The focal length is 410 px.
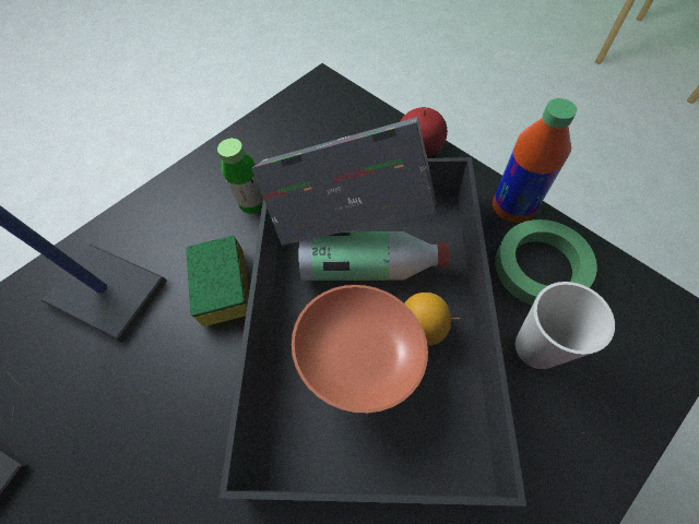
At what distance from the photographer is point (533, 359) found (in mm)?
444

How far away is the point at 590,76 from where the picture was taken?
1.712 m

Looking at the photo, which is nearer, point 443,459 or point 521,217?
point 443,459

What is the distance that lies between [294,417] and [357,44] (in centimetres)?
187.3

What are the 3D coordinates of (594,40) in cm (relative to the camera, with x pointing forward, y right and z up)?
(181.8, 108.0, 97.5)

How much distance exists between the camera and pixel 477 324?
47.5 centimetres

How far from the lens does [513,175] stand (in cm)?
49.7

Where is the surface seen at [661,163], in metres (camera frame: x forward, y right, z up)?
(1.480, 1.118, 0.354)

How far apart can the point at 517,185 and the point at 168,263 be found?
46.4 centimetres

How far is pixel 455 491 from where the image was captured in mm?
411

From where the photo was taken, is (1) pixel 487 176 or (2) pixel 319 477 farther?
(1) pixel 487 176

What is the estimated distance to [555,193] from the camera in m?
1.444

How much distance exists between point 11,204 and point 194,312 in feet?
5.172

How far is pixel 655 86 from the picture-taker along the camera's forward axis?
1.662 m

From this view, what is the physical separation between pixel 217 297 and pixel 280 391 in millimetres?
132

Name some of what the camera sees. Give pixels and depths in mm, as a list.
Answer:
- bowl (359, 348): 437 mm
- sponge (217, 281): 499 mm
- bottle (535, 163): 461 mm

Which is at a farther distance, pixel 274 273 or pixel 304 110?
pixel 304 110

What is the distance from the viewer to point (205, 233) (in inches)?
22.90
